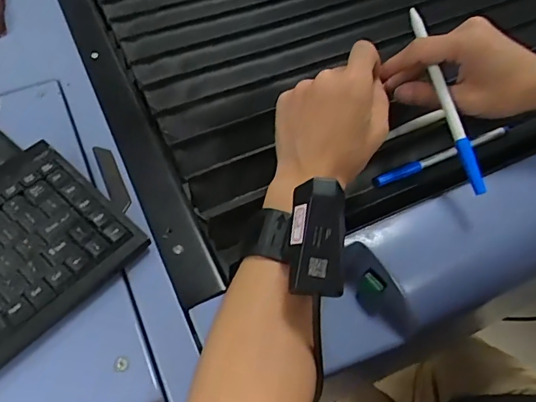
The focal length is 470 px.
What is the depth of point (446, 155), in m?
0.45
